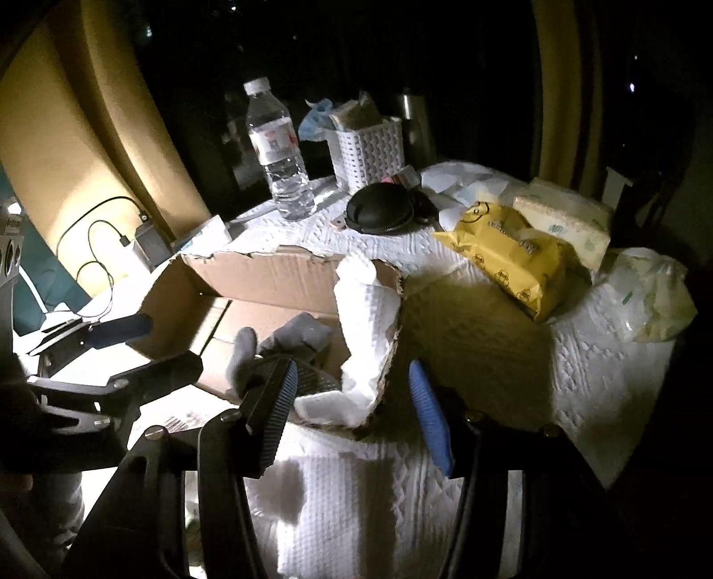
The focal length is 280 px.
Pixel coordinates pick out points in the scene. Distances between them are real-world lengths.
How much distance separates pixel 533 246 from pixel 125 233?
1.816 ft

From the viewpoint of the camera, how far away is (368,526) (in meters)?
0.138

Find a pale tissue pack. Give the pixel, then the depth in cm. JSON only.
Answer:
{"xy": [566, 223], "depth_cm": 21.6}

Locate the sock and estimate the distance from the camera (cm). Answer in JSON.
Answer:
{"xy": [294, 339], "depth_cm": 22.5}

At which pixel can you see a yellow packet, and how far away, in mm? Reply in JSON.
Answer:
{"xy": [513, 258], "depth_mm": 217}

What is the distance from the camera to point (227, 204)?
1.527 feet

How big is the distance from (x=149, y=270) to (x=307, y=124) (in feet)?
1.178

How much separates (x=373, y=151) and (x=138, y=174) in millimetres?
359

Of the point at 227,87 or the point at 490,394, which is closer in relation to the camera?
the point at 490,394

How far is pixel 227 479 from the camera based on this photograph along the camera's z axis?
0.051 m

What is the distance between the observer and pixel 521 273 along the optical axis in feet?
0.697

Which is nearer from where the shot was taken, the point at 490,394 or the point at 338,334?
the point at 490,394

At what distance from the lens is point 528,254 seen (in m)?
0.215

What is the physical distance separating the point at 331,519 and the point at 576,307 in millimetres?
299

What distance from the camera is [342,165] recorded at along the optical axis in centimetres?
40.9

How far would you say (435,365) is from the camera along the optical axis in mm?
217

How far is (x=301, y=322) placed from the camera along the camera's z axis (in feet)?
0.777

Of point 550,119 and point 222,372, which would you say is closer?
point 222,372

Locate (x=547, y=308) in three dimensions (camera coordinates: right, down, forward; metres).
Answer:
(0.180, 0.016, 0.207)

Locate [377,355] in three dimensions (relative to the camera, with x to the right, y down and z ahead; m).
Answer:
(0.015, 0.039, 0.162)
